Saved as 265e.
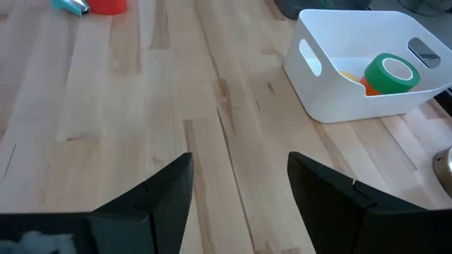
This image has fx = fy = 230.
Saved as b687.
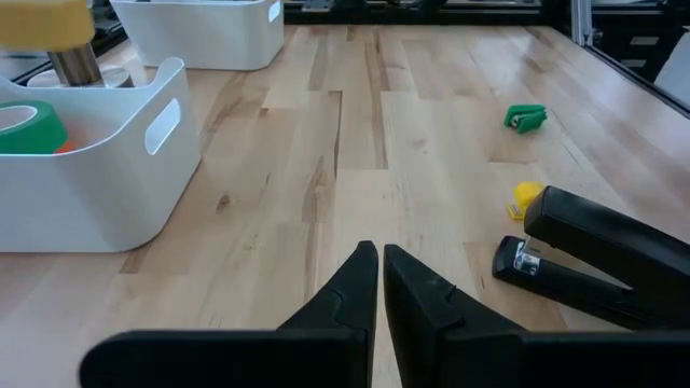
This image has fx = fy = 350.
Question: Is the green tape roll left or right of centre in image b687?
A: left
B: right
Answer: A

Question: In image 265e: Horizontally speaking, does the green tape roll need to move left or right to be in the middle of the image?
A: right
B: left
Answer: B

